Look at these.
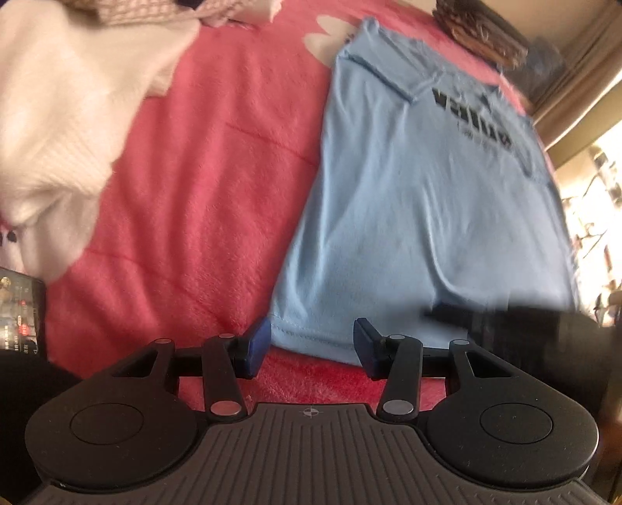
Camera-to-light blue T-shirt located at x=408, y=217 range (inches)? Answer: 9.6 inches
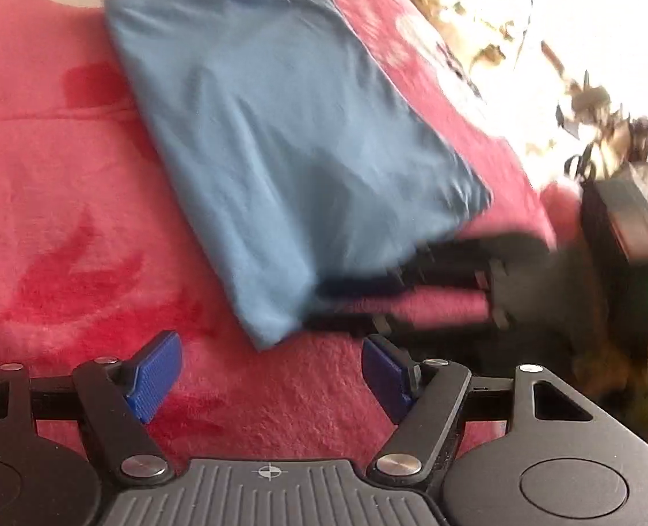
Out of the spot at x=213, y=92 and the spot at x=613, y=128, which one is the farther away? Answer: The spot at x=613, y=128
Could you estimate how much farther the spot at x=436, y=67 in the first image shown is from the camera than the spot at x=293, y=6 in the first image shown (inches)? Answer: 2.1 inches
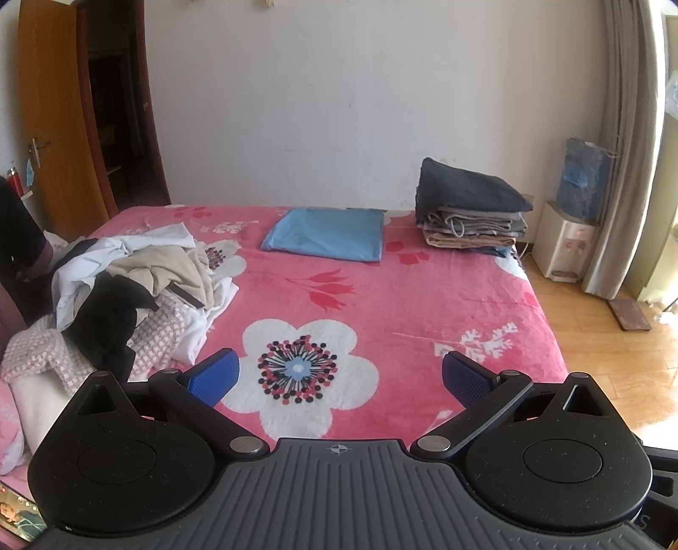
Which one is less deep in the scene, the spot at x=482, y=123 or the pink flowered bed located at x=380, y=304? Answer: The pink flowered bed located at x=380, y=304
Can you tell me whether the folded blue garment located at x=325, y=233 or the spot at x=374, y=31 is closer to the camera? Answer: The folded blue garment located at x=325, y=233
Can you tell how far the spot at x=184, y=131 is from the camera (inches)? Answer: 61.3 inches
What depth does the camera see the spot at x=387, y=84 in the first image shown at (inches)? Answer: 12.4 inches
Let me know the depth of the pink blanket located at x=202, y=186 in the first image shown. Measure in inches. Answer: 7.3 inches
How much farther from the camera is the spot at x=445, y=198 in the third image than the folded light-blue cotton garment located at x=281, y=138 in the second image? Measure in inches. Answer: 14.4 inches
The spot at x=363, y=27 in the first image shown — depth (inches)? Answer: 14.0 inches
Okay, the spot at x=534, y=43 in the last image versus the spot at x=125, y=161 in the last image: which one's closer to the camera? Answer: The spot at x=534, y=43 in the last image
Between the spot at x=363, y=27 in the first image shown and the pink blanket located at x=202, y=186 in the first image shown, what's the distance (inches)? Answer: 15.5 inches
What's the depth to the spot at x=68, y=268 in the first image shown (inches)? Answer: 5.5 inches
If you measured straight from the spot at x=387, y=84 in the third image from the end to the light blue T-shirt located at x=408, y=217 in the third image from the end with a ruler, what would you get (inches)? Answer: 7.8 inches
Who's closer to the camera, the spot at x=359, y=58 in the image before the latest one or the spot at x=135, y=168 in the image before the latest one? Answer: The spot at x=135, y=168 in the image before the latest one
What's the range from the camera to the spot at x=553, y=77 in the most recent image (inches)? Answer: 40.3 inches
